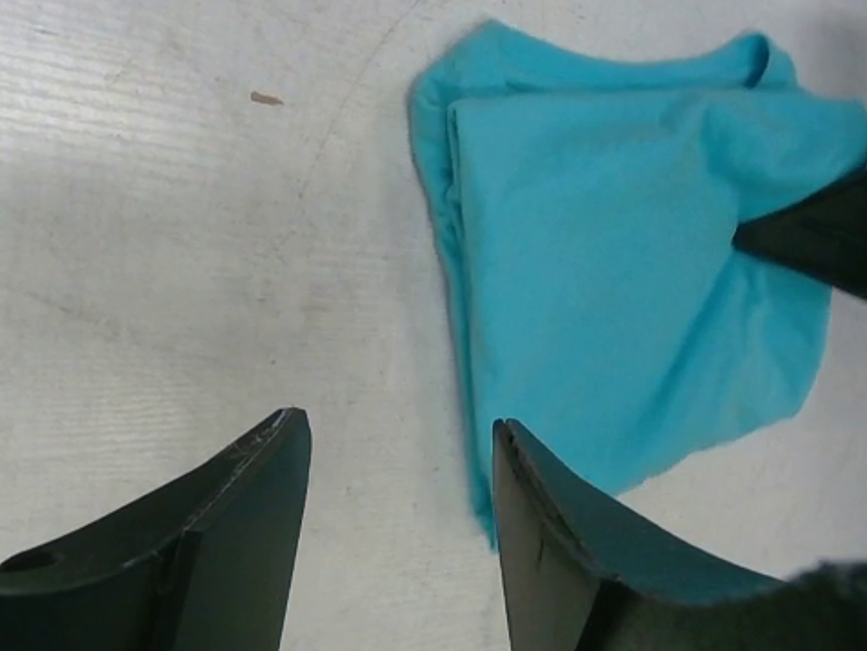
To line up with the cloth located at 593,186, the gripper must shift right.
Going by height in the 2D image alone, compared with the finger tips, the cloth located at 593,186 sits higher.
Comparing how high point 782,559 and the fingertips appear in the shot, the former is lower.
